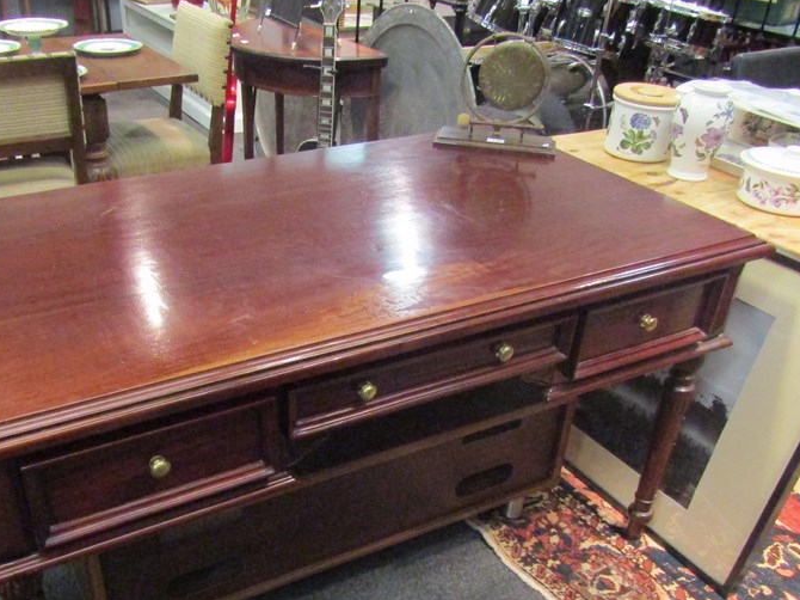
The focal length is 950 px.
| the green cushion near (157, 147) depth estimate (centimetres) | 338.2 |
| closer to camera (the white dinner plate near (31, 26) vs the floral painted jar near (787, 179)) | floral painted jar |
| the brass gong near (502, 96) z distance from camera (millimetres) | 2177 |
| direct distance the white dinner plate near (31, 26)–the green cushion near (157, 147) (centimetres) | 66.1 |
